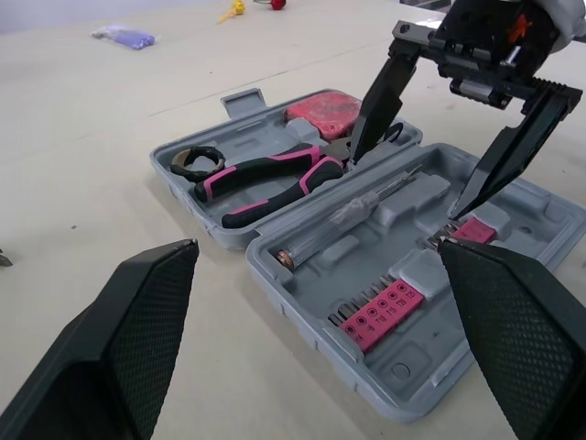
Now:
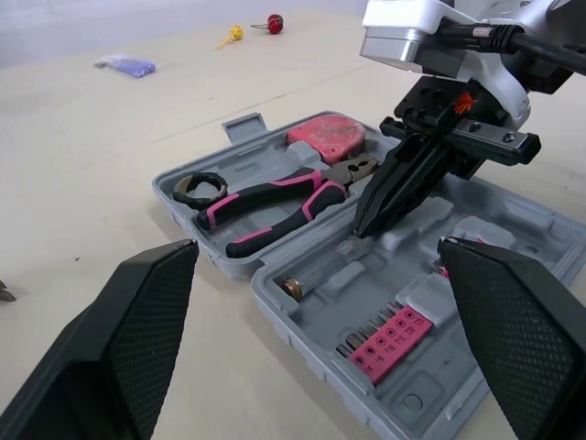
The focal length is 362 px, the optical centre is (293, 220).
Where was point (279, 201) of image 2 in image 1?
[276, 175]
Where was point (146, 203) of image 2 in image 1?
[144, 174]
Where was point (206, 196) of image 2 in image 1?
[203, 169]
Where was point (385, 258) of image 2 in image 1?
[379, 234]
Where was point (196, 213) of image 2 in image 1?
[193, 185]
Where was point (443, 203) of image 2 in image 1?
[440, 182]
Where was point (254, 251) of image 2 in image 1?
[249, 222]
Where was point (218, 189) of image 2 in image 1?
[215, 163]
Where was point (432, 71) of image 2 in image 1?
moved
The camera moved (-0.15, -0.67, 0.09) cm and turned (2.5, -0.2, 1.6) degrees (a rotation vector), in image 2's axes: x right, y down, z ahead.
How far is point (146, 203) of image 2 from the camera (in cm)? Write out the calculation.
Match in image 1: (144, 174)
Lens distortion: small
Without the rotation = (144, 174) rotated by (-2.5, 0.2, -1.6) degrees = (145, 194)
Shift in y = 194 - 203 = -9 px, too small to triangulate
Estimated depth ≈ 27.2 cm
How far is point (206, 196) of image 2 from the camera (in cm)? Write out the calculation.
Match in image 1: (203, 169)
Lens distortion: small
Without the rotation = (203, 169) rotated by (-2.5, 0.2, -1.6) degrees = (204, 188)
Shift in y = 188 - 196 = -8 px, too small to triangulate
Estimated depth ≈ 26.4 cm
